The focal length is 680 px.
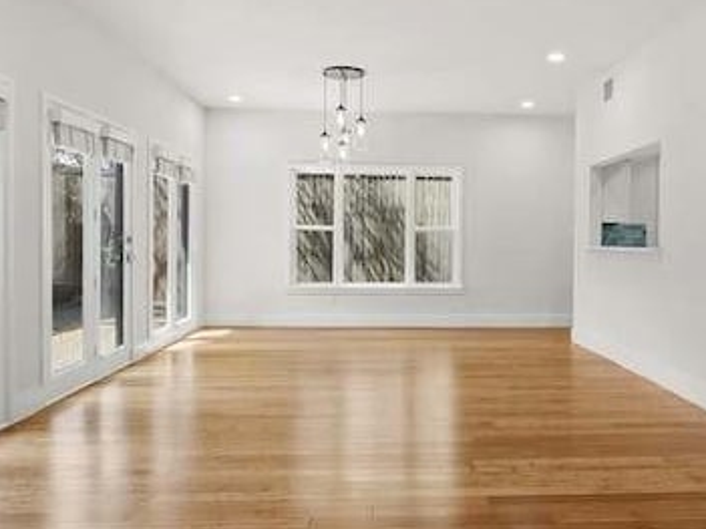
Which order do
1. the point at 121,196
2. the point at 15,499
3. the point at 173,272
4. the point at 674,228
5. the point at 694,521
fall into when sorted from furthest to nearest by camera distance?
the point at 173,272, the point at 121,196, the point at 674,228, the point at 15,499, the point at 694,521

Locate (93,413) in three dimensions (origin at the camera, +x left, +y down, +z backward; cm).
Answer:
(170, 99, -474)

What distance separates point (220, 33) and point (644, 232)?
4140 millimetres

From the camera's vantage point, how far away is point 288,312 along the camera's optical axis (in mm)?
9482

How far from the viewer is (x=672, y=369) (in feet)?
16.5

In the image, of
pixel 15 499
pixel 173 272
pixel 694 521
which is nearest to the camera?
pixel 694 521

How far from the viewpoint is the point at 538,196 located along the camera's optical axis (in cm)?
934

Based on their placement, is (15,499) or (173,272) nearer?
(15,499)

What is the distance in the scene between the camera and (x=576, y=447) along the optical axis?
12.1 feet

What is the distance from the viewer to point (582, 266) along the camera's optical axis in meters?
7.44

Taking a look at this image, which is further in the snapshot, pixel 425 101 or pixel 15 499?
pixel 425 101

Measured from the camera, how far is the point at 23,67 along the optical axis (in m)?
4.67

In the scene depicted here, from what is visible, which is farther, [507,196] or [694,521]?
[507,196]

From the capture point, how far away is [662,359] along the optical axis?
5.23 m

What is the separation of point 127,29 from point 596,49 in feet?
13.3

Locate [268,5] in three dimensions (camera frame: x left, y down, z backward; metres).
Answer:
(0.61, -1.92, -5.12)

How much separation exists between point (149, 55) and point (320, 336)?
3.70 meters

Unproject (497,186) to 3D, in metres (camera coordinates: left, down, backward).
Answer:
(-2.03, -1.09, -9.35)

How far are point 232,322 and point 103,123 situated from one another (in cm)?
416

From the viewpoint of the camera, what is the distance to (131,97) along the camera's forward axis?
6577 millimetres

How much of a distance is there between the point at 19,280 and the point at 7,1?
1.75m

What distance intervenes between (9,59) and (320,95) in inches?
168

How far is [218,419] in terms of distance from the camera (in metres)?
4.50
